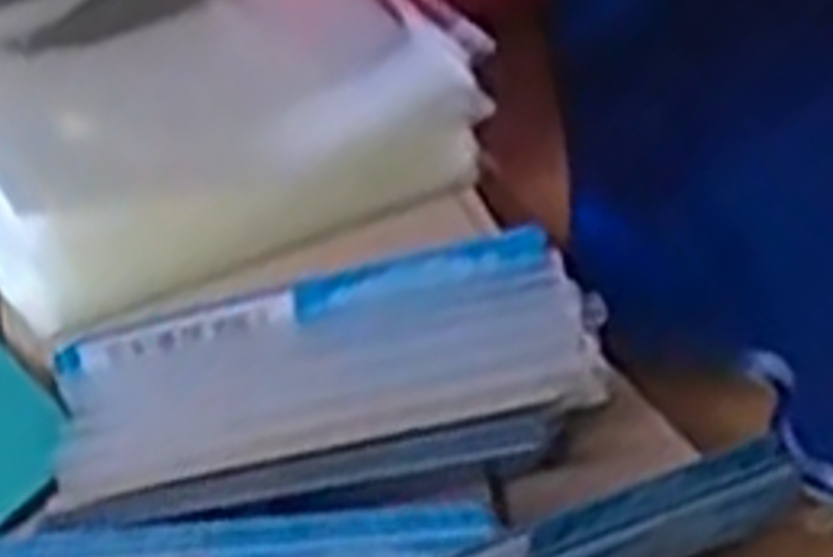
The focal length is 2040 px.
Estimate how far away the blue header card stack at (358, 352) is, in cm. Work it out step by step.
Edge pixels: (58, 453), (597, 338)
Actual size ≈ 12.7 cm
Size in pixels = √((597 − 58)² + (453 − 338)²) = 551 px
Distance from the camera = focal length × actual size / size in pixels = 2040 × 12.7 / 551 = 47.0 cm
